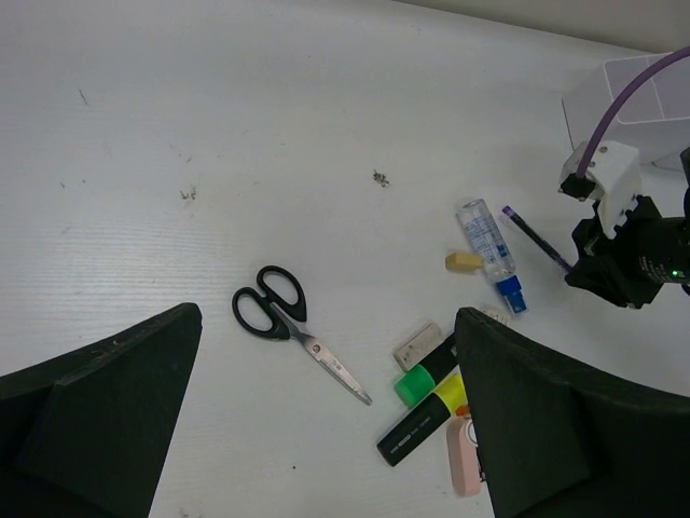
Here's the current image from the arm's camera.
How far off is the spot at x=496, y=409 from the scissors at x=283, y=321 (centimetres)? Round it. Don't use digits.
Twenty-eight centimetres.

Compute the depth of the scissors at x=283, y=321 in camera coordinates. In centimetres, please. Round it. Don't use digits.
Thirty-eight centimetres.

What distance is the spot at x=496, y=409 from the camera at (centimetres)? Round it. Don't use digits.
Eleven centimetres.

What's the camera depth reading for the spot at x=386, y=345 (centimetres)? Round it. Don't use digits.
Forty centimetres.

Estimate the camera's range to the spot at x=352, y=417. In centimetres, please. Round it. Don't use digits.
Thirty-eight centimetres.

the spot at x=510, y=154 or the spot at x=248, y=136 nearer to camera
The spot at x=248, y=136.

Tell me the distance from the viewpoint to the spot at x=129, y=209. In centimetres, please. Round it. Don't use digits.
Thirty-seven centimetres.

Work out how far the spot at x=50, y=95 is from the camera's viewpoint. In centimetres, please. Round it. Don't use digits.
Thirty-eight centimetres.

